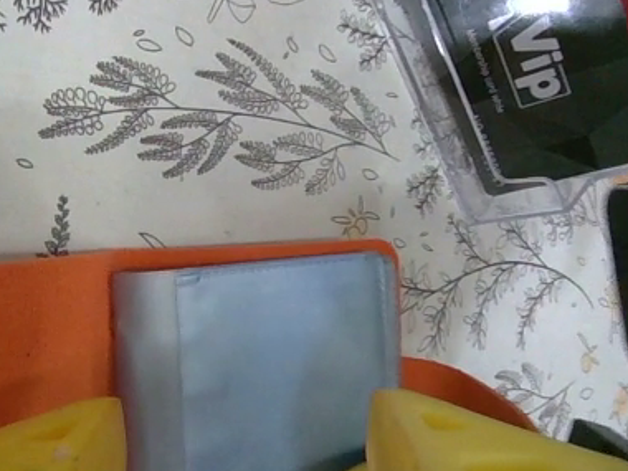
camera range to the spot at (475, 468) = 7.4 centimeters.
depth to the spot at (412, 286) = 20.3 centimeters.
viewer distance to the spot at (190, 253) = 14.3 centimeters.
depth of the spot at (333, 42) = 18.0 centimeters.
